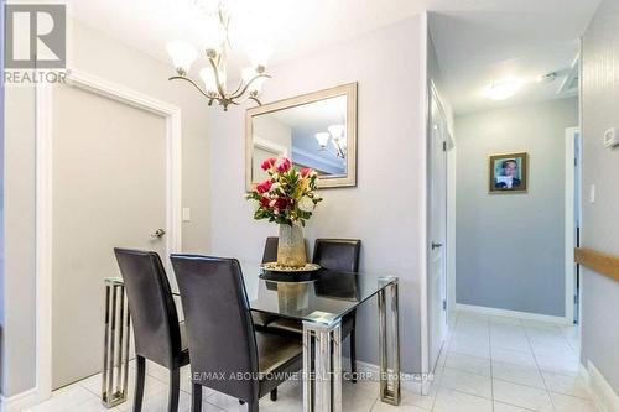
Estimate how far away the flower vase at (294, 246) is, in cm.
189.8
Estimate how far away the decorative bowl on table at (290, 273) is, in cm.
184.9
